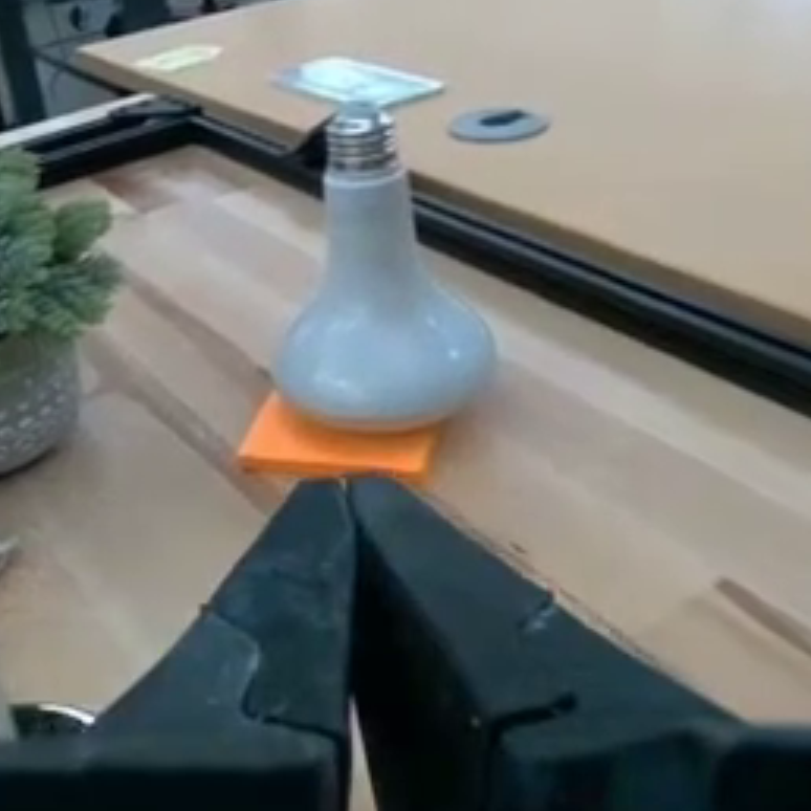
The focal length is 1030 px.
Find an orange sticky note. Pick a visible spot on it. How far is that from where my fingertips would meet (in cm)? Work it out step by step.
Where the fingertips would meet: pixel (358, 527), depth ≈ 10.9 cm
Orange sticky note: pixel (290, 444), depth ≈ 41.7 cm
Ahead = object depth - fingertip depth = 41.7 - 10.9 = 30.8 cm
Right of the fingertips ≈ 0.2 cm
Down from the fingertips ≈ 1.9 cm
Straight-line distance = sqrt(ahead^2 + right^2 + down^2) = sqrt(30.8^2 + 0.2^2 + 1.9^2) = 30.9 cm
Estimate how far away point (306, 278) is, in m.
0.566
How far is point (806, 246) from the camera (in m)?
0.523
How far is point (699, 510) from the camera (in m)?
0.356
